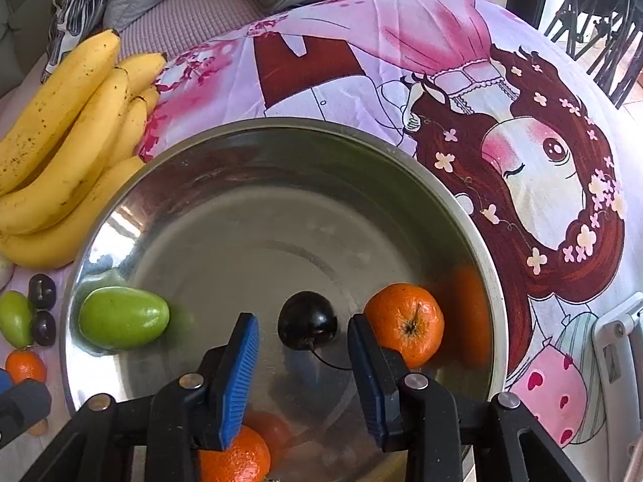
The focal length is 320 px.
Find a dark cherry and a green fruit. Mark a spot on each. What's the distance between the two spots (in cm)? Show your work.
Dark cherry: at (308, 318), depth: about 13.3 cm
Green fruit: at (123, 318), depth: about 14.6 cm
Difference in the image plane: about 9.8 cm
Depth difference = 14.6 - 13.3 = 1.3 cm
Distance = sqrt(difference in the image plane^2 + depth difference^2) = sqrt(9.8^2 + 1.3^2) = 9.9 cm
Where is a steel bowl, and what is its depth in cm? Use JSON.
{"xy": [242, 144], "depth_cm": 17.2}
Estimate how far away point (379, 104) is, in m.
0.198
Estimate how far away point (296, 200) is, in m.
0.180
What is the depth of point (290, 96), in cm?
21.9
